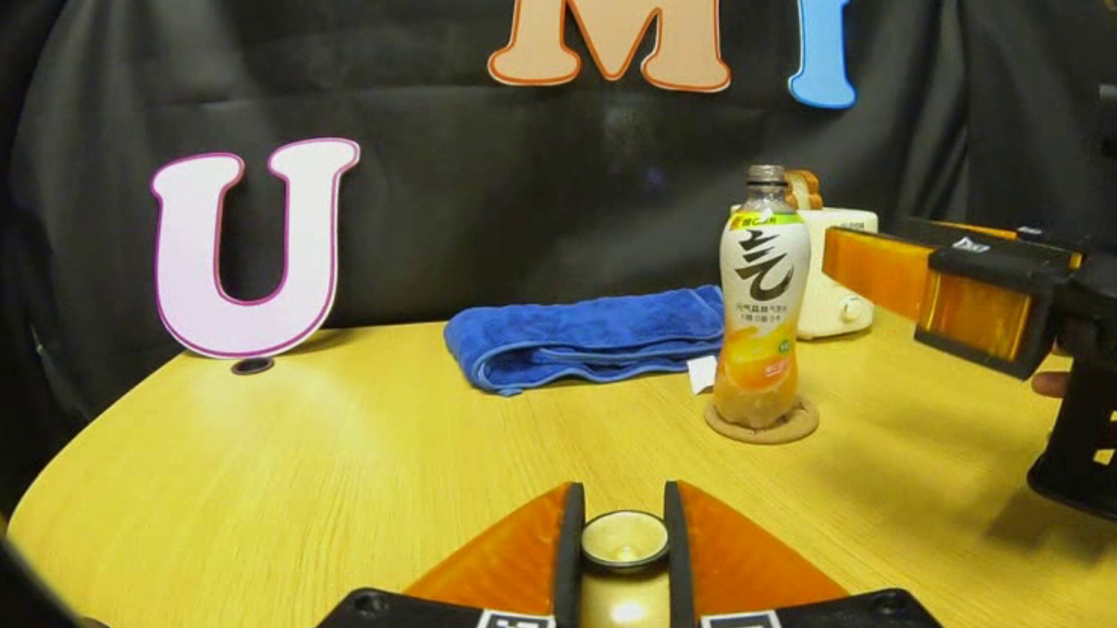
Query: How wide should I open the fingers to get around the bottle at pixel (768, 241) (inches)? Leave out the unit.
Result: 2.0
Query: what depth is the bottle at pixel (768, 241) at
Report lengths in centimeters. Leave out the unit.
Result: 28.6
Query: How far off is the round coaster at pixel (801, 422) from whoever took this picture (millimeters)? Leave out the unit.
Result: 332
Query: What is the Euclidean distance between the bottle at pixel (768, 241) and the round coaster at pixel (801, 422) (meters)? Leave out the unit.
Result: 0.162
